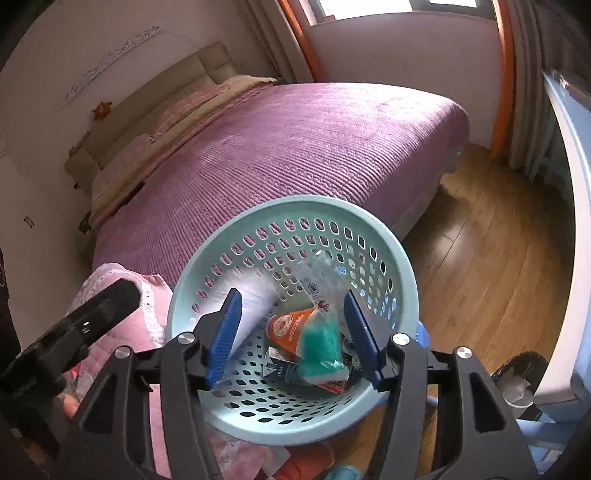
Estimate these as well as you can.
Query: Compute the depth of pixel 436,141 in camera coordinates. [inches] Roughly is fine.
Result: 24 in, roughly.
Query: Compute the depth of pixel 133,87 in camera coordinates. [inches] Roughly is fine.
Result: 54 in, roughly.
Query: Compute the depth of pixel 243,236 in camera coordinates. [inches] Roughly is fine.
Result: 12 in, roughly.
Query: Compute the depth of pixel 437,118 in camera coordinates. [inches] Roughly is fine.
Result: 24 in, roughly.
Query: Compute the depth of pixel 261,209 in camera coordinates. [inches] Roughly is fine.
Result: 11 in, roughly.
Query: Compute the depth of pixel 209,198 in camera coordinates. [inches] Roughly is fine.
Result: 28 in, roughly.
